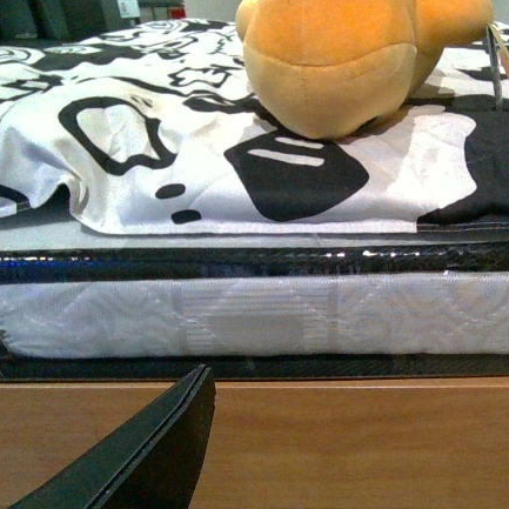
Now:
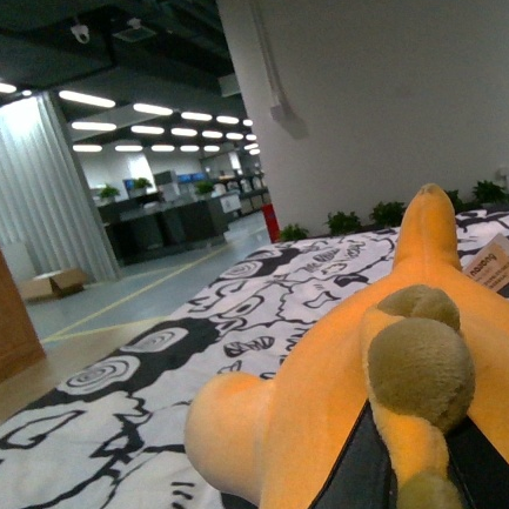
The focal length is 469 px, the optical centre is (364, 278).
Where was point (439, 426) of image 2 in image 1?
on the gripper
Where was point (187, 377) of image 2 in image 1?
[114, 71]
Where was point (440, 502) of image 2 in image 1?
on the gripper
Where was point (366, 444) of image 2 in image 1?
on the gripper
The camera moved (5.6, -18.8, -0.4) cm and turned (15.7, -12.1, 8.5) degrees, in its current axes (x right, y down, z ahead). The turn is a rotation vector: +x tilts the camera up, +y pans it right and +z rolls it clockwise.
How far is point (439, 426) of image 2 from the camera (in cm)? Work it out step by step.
In image 1: it moves with the camera, so can't triangulate
Depth ≈ 7.5 cm
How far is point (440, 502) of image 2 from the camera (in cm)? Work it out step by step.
In image 1: it moves with the camera, so can't triangulate
Depth ≈ 6.6 cm
